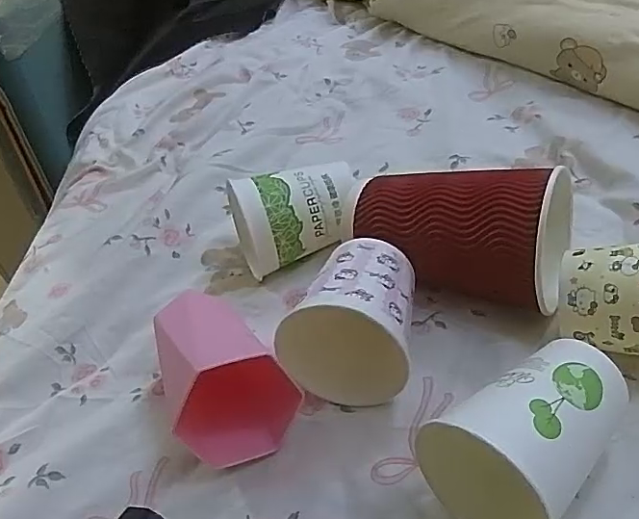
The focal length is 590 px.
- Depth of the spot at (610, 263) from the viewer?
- around 27.5 centimeters
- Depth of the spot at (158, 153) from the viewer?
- around 58.2 centimeters
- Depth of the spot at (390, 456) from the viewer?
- around 28.3 centimeters
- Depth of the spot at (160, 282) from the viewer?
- around 43.3 centimeters
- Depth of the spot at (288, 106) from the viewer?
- around 59.3 centimeters
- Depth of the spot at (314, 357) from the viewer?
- around 30.0 centimeters
